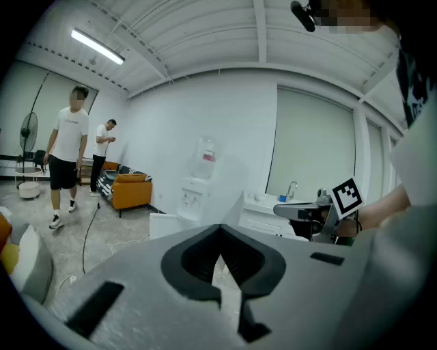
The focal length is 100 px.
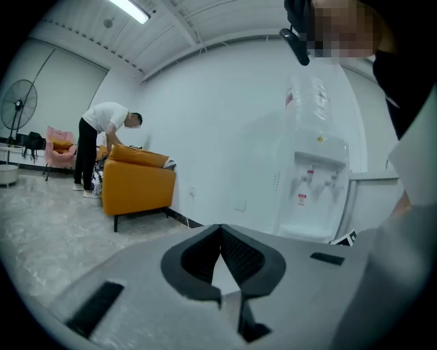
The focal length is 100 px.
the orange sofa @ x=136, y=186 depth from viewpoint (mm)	703
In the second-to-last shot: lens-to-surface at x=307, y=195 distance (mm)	1150
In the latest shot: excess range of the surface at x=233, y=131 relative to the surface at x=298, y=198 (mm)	523
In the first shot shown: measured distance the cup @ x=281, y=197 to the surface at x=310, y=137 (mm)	998
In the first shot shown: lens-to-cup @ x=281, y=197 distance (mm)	1063
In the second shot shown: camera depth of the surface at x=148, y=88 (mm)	1780
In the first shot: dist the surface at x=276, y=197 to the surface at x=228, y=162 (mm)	748
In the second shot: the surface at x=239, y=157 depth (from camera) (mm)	833
